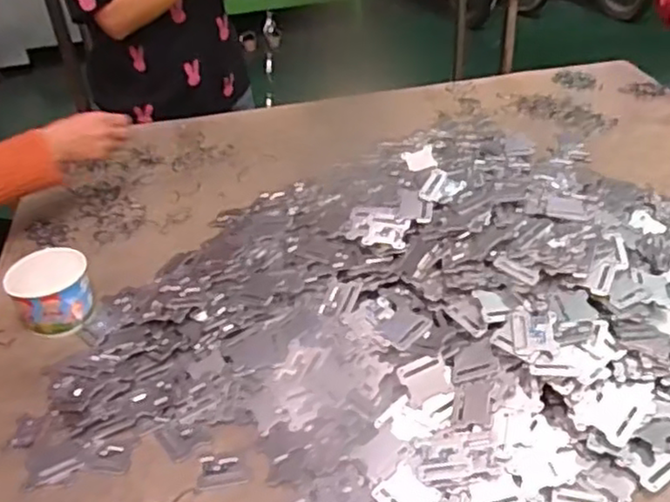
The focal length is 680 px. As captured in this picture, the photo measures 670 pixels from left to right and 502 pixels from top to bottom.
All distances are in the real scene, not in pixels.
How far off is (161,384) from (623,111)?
98.2 centimetres

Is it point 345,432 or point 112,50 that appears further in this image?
point 112,50

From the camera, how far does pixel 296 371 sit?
2.362ft

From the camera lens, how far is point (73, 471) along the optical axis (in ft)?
2.280

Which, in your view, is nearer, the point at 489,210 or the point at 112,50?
the point at 489,210

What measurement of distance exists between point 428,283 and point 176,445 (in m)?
0.314

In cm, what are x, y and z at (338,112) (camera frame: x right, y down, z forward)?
(0.7, -25.8, 126.8)

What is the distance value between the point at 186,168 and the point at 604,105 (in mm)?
792

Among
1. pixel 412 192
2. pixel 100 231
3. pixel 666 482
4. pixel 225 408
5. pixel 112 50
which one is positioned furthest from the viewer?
pixel 112 50

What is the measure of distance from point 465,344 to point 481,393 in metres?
0.055

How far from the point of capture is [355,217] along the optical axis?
825 millimetres

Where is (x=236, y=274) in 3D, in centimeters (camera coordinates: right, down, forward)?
(-12.3, 2.9, 86.4)

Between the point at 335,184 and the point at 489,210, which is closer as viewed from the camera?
the point at 489,210

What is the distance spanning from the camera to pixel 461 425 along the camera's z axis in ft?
2.166

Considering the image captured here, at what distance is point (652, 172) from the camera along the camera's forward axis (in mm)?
1123

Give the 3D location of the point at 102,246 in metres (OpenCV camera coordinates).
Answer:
(-0.342, -0.007, 1.019)

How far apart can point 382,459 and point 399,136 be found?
0.736 m

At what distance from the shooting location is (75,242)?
1023mm

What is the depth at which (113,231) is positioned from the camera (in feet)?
3.421

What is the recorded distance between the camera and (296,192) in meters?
1.086

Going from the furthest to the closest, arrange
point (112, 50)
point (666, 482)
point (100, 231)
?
point (112, 50), point (100, 231), point (666, 482)

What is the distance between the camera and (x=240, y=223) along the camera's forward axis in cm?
101.5

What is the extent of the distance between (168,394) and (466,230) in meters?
0.370
